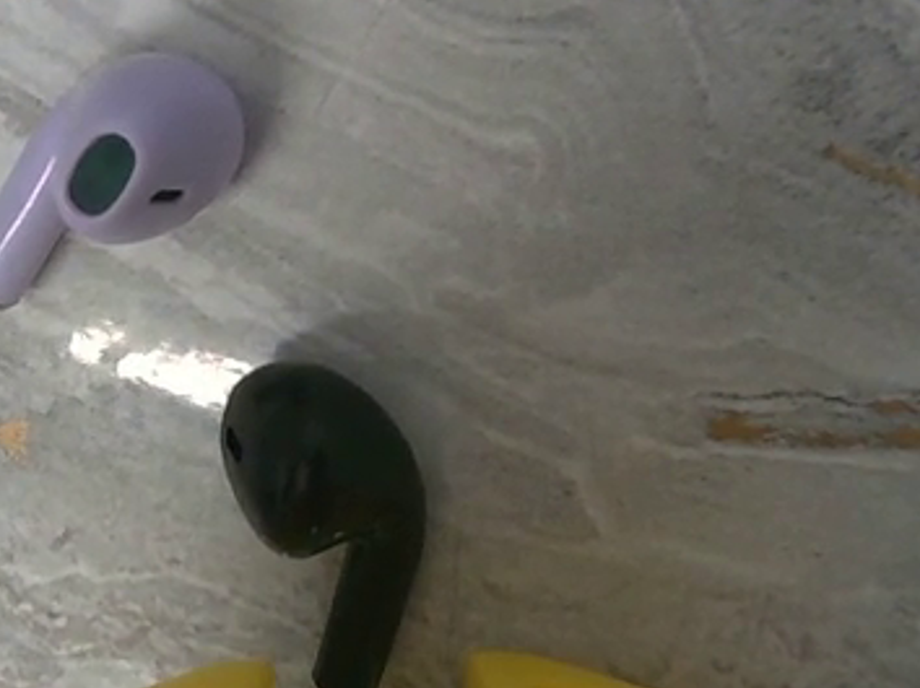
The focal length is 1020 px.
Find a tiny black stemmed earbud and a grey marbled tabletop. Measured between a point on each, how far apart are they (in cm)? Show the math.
Tiny black stemmed earbud: pixel (320, 471), depth ≈ 7.9 cm
Grey marbled tabletop: pixel (775, 81), depth ≈ 7.1 cm
Gap in the image plane ≈ 4.3 cm
Depth gap = 7.9 - 7.1 = 0.8 cm
Distance = √(gap in the image plane² + depth gap²) = √(4.3² + 0.8²) = 4.4 cm
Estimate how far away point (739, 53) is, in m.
0.07
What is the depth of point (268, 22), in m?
0.08
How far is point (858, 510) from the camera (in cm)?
7.8
